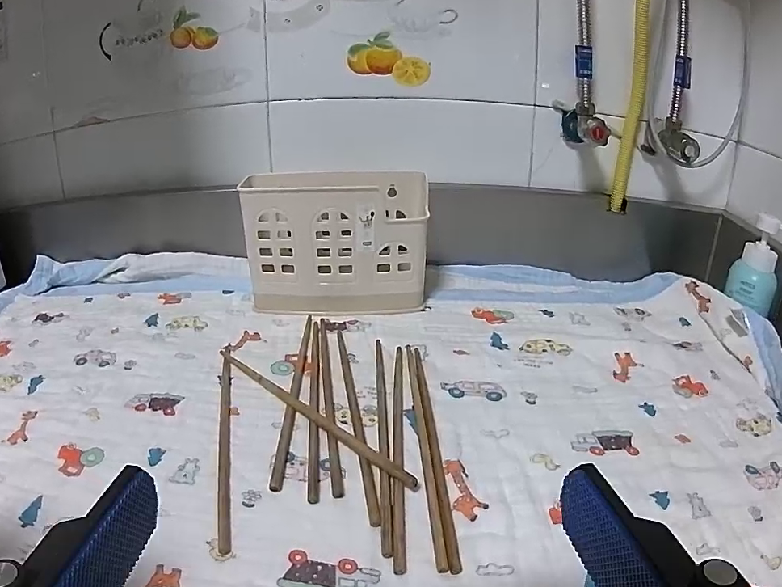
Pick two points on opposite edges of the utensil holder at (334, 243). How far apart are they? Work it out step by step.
Real span ≈ 18.8 cm
Edges: (244, 245), (425, 241)
Apparent span = √((425 − 244)² + (245 − 241)²) = 181 px
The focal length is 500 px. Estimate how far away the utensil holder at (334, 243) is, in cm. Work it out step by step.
Distance = focal length × real span ÷ apparent span = 500 × 18.8 ÷ 181 = 51.9 cm
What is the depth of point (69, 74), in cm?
53.9
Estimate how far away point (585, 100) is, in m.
0.497
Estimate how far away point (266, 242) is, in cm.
50.4
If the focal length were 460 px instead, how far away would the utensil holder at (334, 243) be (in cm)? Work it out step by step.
Distance = focal length × real span ÷ apparent span = 460 × 18.8 ÷ 181 = 47.8 cm
